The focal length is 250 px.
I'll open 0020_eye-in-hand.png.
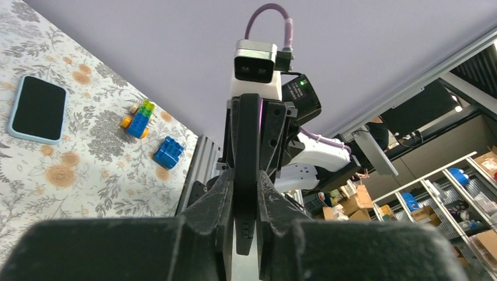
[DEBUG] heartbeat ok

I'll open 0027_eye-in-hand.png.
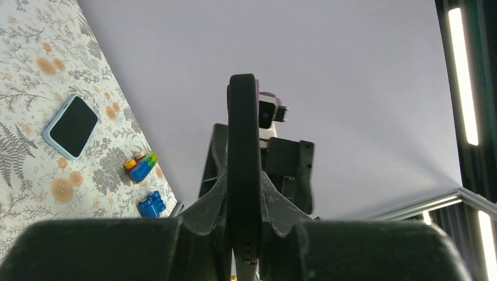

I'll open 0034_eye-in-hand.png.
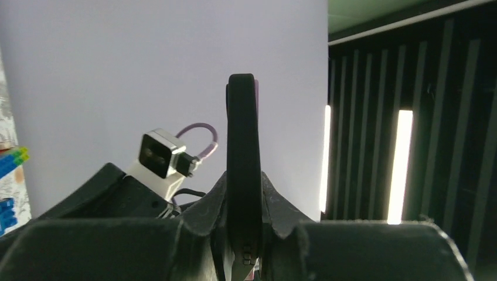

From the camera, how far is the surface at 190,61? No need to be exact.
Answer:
Approximately 76 cm.
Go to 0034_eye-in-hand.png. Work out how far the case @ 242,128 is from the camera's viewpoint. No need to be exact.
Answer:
Approximately 10 cm.
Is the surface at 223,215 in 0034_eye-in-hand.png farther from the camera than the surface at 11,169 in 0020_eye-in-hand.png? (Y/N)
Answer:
N.
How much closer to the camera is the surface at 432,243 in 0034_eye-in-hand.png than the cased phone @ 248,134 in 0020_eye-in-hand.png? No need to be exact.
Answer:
10 cm.
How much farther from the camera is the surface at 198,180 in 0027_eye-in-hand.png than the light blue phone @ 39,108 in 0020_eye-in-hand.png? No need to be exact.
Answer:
41 cm.
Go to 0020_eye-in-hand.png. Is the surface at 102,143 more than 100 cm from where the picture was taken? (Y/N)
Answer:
N.
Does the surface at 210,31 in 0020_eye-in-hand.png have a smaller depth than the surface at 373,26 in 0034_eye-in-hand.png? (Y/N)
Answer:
Y.
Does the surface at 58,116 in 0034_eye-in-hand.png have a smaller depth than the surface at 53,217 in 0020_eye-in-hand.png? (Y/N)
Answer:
N.
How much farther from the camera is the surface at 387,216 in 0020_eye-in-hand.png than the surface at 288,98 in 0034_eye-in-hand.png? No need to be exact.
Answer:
301 cm.
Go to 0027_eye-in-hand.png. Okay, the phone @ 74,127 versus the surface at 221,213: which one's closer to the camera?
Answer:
The surface at 221,213.
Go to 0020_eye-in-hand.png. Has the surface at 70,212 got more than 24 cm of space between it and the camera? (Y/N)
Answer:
Y.
